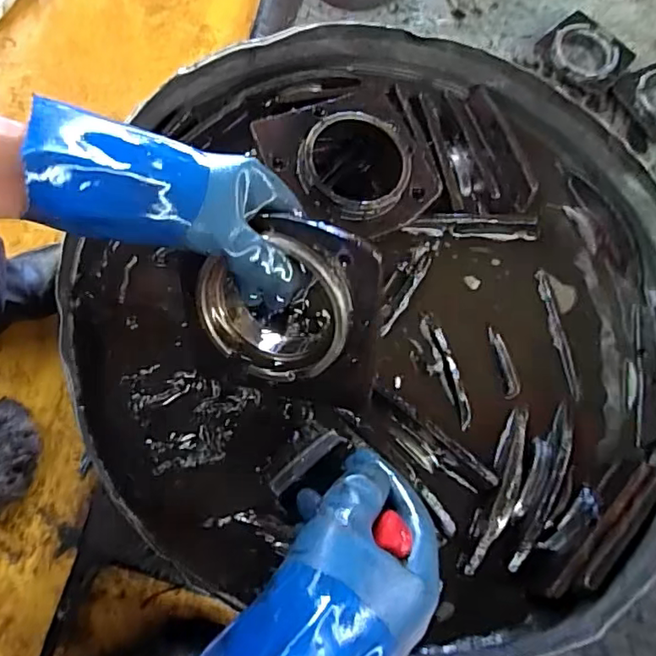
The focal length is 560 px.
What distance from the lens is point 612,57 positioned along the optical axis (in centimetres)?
116.8

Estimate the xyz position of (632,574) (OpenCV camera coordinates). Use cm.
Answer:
(22.4, 18.7, 49.2)

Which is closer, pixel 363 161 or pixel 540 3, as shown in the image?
pixel 363 161

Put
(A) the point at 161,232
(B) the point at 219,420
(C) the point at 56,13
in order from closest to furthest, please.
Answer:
1. (A) the point at 161,232
2. (B) the point at 219,420
3. (C) the point at 56,13

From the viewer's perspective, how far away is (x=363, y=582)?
288 millimetres

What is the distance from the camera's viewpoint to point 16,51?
100.8cm

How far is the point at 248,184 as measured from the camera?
1.292 ft

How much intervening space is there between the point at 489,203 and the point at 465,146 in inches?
2.60

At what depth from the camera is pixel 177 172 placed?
1.194ft

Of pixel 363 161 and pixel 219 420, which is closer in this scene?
pixel 219 420

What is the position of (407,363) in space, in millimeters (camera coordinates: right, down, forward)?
(67, 32, 557)

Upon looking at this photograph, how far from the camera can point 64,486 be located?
2.541ft

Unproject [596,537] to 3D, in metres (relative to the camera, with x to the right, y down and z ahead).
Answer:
(0.205, 0.165, 0.507)

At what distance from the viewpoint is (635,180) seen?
0.607 metres

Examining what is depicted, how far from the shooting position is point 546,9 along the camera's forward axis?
1.218 metres

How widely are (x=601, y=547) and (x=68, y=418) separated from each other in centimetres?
68.7

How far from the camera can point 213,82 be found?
1.900 ft

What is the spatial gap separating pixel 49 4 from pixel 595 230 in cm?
106.9

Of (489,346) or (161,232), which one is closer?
(161,232)

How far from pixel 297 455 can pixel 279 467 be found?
0.019 metres

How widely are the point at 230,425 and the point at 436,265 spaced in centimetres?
26.4

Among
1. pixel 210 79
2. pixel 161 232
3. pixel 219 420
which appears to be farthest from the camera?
pixel 210 79

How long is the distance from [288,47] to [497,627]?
22.91 inches
